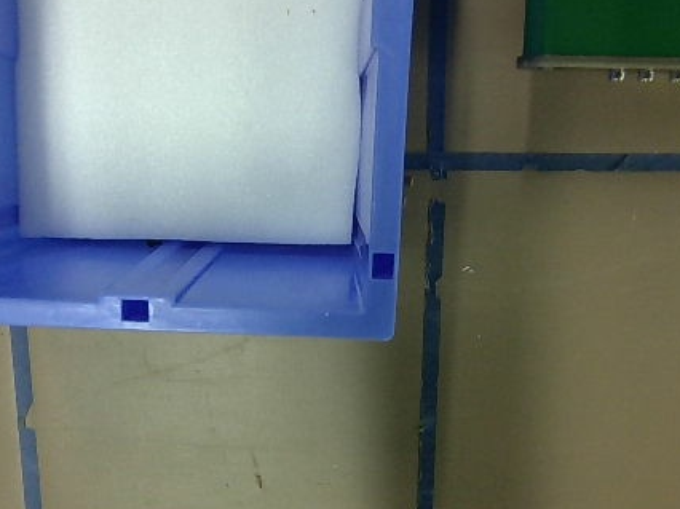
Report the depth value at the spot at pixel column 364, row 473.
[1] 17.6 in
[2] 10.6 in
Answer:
[1]
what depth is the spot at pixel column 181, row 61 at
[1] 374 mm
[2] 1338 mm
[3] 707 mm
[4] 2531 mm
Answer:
[1]
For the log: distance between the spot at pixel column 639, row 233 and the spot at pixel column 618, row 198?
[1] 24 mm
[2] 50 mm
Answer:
[1]
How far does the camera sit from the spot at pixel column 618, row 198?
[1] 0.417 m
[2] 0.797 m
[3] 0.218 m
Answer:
[1]
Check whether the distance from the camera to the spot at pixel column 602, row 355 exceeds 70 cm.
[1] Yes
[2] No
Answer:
[2]
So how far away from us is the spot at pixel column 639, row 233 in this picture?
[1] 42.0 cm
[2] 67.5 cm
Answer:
[1]
